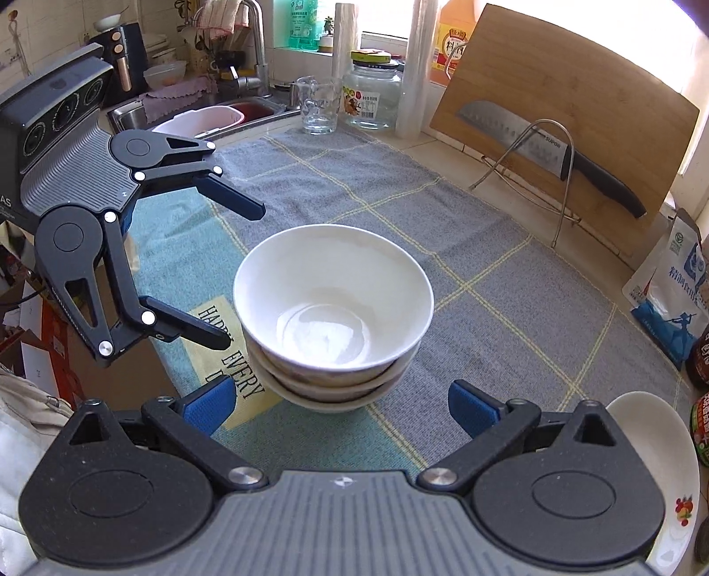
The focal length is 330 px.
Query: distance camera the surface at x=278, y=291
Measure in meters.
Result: 0.210
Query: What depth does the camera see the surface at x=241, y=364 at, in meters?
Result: 0.252
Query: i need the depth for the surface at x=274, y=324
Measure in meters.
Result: 0.202
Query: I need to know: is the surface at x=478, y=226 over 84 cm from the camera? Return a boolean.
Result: False
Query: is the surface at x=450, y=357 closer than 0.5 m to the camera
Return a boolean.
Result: True
